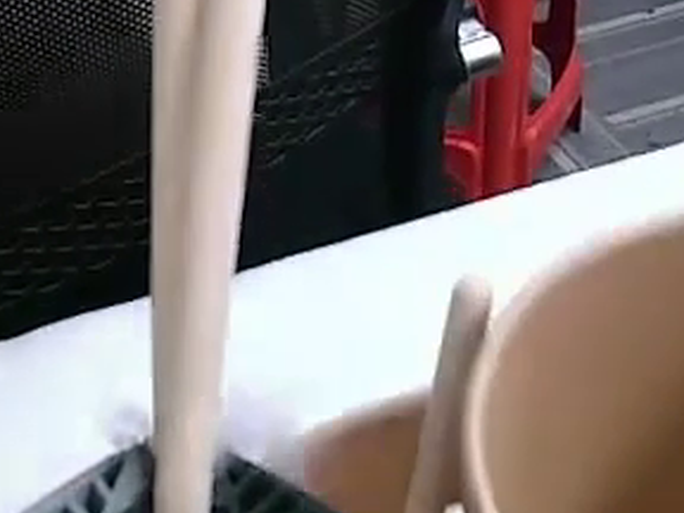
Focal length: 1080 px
viewer distance to the red stool located at (523, 5): 101.3 cm.
extra camera distance pixel (559, 77) compared to pixel (317, 288): 76.1 cm.
pixel (29, 214) → the red stool located at (523, 5) length: 59.4 cm.
Euclidean pixel (317, 288)–pixel (412, 286): 3.1 cm.
sensor-to-pixel (58, 212) distance: 56.9 cm.
pixel (29, 214) camera range: 56.3 cm.
est. distance pixel (675, 267) to pixel (559, 77): 101.2 cm.
pixel (675, 267)-pixel (412, 286) closer to camera: Pixel (675, 267).
